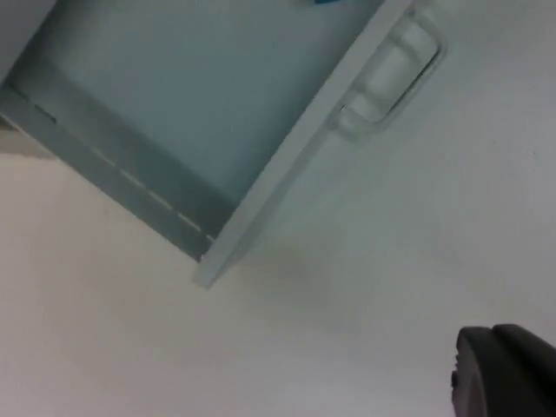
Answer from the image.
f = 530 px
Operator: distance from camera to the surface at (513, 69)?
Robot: It's roughly 12.7 inches from the lens.
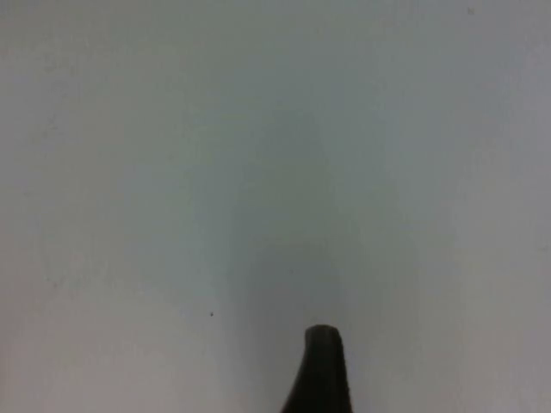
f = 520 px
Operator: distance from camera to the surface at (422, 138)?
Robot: It's roughly 16.7 inches from the lens.
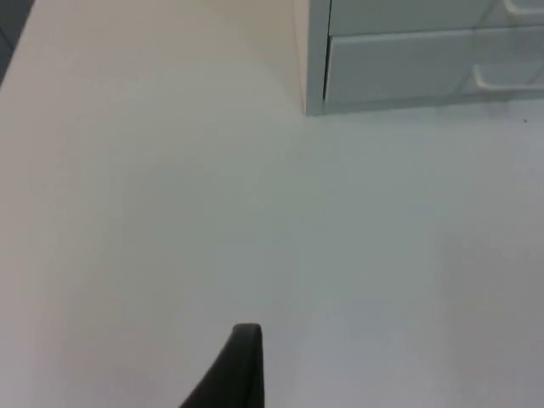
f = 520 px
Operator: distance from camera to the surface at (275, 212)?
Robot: It's roughly 17.4 inches from the lens.
